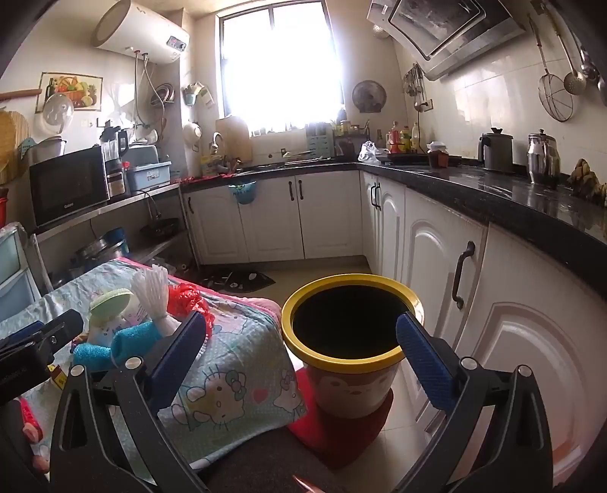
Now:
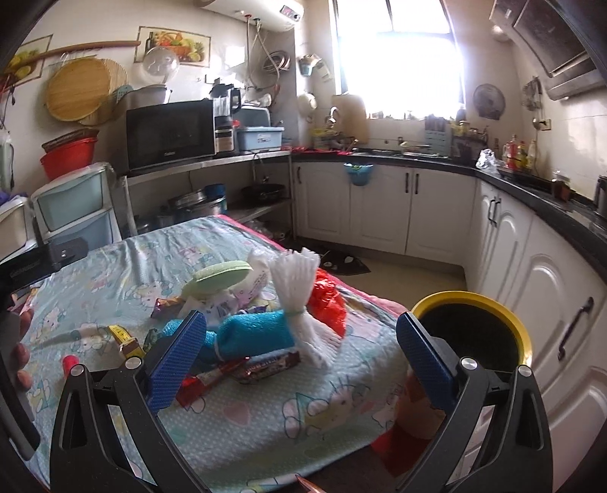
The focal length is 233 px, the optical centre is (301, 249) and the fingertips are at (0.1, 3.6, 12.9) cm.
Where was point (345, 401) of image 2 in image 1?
[220, 387]
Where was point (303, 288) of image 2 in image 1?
[158, 296]
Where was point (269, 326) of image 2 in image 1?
[143, 332]
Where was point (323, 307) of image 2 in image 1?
[188, 312]
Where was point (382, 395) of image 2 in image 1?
[273, 382]
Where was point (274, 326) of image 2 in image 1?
[147, 331]
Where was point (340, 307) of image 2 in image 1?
[203, 309]
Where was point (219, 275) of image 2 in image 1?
[105, 302]
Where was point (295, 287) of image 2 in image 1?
[152, 296]
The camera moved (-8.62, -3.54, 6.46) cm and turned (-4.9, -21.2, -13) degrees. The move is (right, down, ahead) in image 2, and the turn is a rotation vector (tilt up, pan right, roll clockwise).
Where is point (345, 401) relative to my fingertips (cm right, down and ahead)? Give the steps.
In image 1: (220, 387)
Lens distortion: too large to triangulate
Depth by eye ≈ 21.5 cm
Right of the camera ≈ 4.9 cm
Down from the camera ≈ 16.9 cm
From the fingertips = (right, down, depth) - fingertips = (4.9, 16.9, 21.5) - (0.1, 3.6, 12.9) = (4.8, 13.3, 8.6) cm
Between the fingers? no
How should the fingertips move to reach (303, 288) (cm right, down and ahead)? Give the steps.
In image 1: (158, 296)
Lens distortion: too large to triangulate
Depth by eye ≈ 23.3 cm
Right of the camera = (x - centre x) * depth / focal length = (303 - 301) * 23.3 / 233 = 0.2 cm
Down from the camera = (y - centre y) * depth / focal length = (288 - 249) * 23.3 / 233 = 3.9 cm
From the fingertips = (right, down, depth) - fingertips = (0.2, 3.9, 23.3) - (0.1, 3.6, 12.9) = (0.1, 0.3, 10.4) cm
Between the fingers? no
